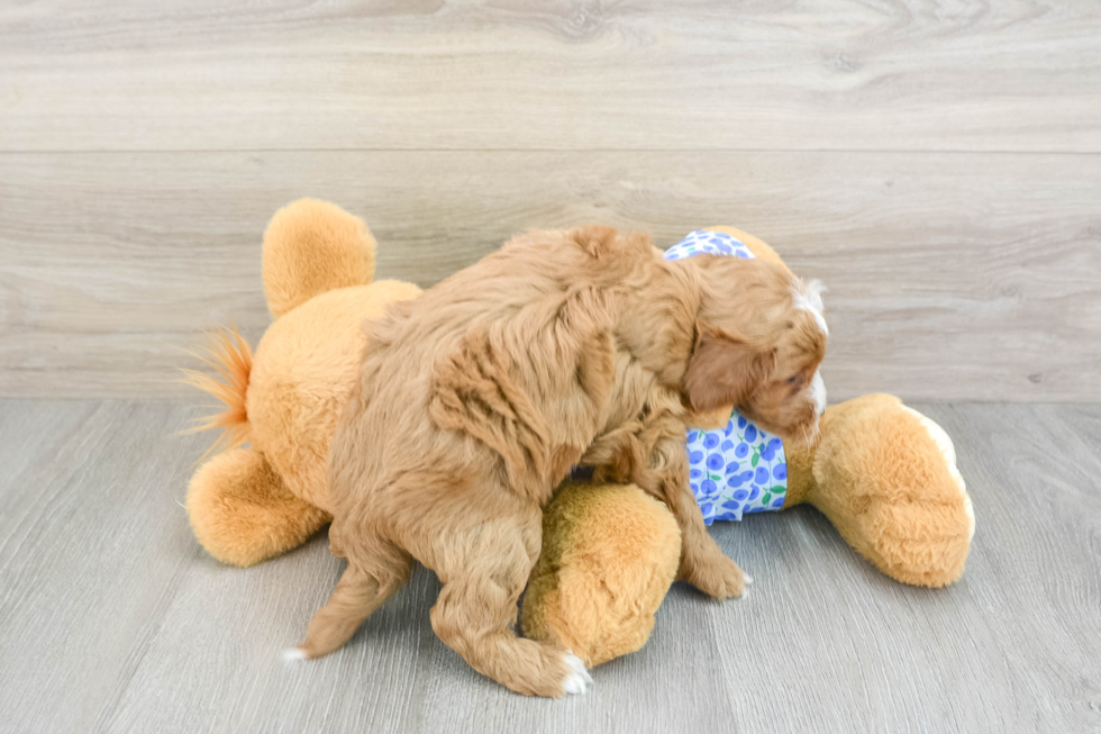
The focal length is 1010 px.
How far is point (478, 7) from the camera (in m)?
0.673
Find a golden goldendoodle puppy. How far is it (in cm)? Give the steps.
Position in the image: (547, 416)
Edges: (291, 654), (776, 268)
Size in the image = √((776 - 291)² + (654 - 268)²) = 620 px
Actual size ≈ 33.7 cm
Distance = focal length × actual size / size in the image = 1010 × 33.7 / 620 = 54.9 cm
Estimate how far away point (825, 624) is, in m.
0.609
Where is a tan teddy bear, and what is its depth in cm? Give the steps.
Position in the image: (581, 525)
Edges: (188, 379), (968, 542)
Size in the image = √((968 - 188)² + (542 - 379)²) = 797 px
Actual size ≈ 49.7 cm
Distance = focal length × actual size / size in the image = 1010 × 49.7 / 797 = 63.0 cm
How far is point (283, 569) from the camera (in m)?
0.654
